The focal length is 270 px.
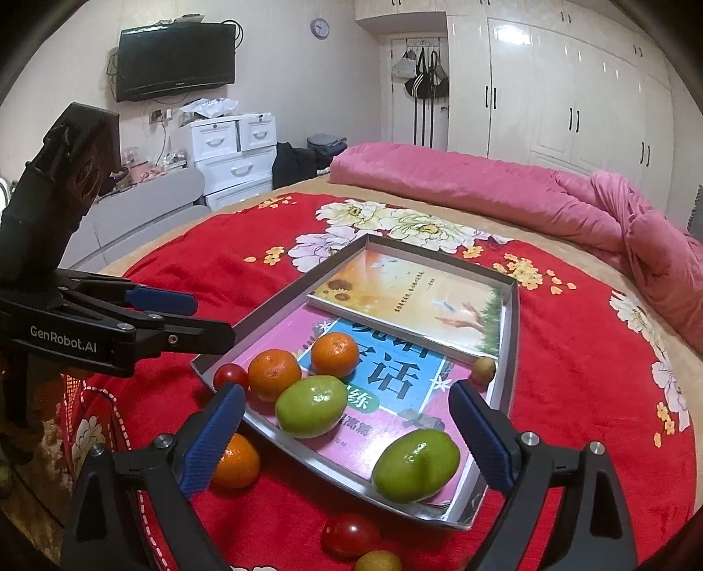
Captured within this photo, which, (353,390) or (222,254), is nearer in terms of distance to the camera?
(353,390)

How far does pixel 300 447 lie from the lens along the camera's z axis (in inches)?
6.62

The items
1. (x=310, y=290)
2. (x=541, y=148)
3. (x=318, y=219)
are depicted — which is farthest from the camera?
(x=541, y=148)

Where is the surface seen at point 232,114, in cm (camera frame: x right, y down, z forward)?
(-64.6, -107.6, 111.7)

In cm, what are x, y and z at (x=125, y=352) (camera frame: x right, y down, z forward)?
(-8.1, 1.6, 7.2)

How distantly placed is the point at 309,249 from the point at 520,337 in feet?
1.010

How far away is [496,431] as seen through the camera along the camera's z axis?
0.238 feet

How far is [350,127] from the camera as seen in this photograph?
244.2 centimetres

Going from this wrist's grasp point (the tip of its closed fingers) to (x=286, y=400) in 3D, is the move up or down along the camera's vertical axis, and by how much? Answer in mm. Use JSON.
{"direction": "down", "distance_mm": 23}

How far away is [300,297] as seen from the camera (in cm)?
29.5

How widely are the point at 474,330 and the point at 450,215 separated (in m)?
0.422

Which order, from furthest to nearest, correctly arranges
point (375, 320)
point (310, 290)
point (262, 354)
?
point (310, 290) → point (375, 320) → point (262, 354)

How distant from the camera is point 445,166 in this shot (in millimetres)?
676

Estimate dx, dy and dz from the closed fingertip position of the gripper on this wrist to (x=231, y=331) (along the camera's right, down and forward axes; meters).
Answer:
(-0.064, -0.023, 0.007)

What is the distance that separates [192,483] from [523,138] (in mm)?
2776

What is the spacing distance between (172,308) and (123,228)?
111.4cm

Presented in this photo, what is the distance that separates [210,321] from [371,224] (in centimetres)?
39.2

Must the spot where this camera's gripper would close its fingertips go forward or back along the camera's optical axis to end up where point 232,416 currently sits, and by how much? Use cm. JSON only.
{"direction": "back", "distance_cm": 3.2}

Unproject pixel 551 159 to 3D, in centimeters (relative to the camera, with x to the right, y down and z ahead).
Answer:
(182.1, -133.1, 162.2)

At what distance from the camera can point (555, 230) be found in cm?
51.2

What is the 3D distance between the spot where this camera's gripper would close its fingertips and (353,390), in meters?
0.084

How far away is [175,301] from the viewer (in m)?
0.177

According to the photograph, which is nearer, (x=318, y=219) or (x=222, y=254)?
(x=222, y=254)

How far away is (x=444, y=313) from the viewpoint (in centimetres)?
27.4

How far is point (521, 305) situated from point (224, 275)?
0.398 meters

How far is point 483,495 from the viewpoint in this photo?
0.109m

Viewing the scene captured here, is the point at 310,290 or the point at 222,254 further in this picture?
the point at 222,254
